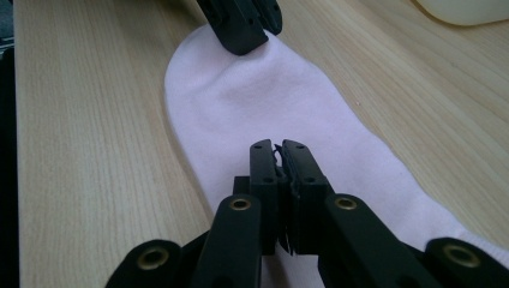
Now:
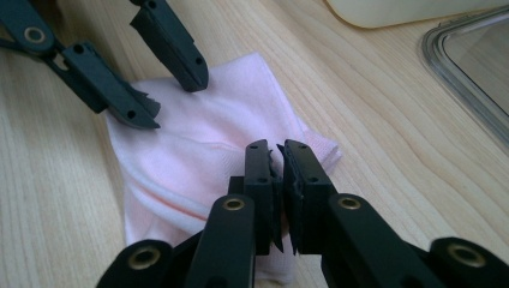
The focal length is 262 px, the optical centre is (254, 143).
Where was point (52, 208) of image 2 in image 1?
[178, 190]
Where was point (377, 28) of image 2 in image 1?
[474, 26]
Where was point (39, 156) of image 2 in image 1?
[162, 142]
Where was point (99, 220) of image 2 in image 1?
hidden
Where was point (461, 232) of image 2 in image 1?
out of view
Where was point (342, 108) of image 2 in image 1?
[449, 106]
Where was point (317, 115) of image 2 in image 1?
[423, 112]
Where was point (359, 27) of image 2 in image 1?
[454, 25]
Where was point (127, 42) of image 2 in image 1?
hidden
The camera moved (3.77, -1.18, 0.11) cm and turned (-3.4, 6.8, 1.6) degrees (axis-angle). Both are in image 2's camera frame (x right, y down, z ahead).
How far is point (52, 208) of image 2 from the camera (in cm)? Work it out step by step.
Match in image 1: (178, 190)
Lens distortion: small
Without the rotation = (178, 190) rotated by (3.4, -6.8, -1.6) degrees = (145, 178)
Shift in x = 145 − 52 = 93 px
Pixels from centre = 145 − 254 = -109 px
Depth = (focal length × move right − pixels from centre × move ahead) ÷ shift = (262 × 3.77 − (-109) × 0.11) ÷ 93 = (987.74 − (-11.99)) ÷ 93 = 999.73 ÷ 93 = 10.7 cm
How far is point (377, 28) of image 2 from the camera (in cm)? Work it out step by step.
Match in image 1: (474, 26)
Lens distortion: small
Without the rotation = (474, 26) rotated by (3.4, -6.8, -1.6) degrees = (427, 12)
Shift in x = 427 − 377 = 50 px
Pixels from centre = 427 − 254 = 173 px
Depth = (focal length × move right − pixels from centre × move ahead) ÷ shift = (262 × 3.77 − 173 × 0.11) ÷ 50 = (987.74 − 19.03) ÷ 50 = 968.71 ÷ 50 = 19.4 cm
